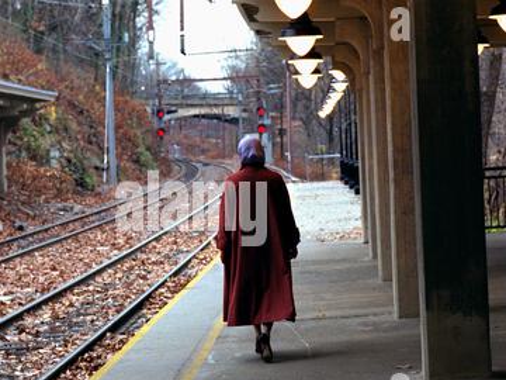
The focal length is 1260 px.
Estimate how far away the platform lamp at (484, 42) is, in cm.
1781.2
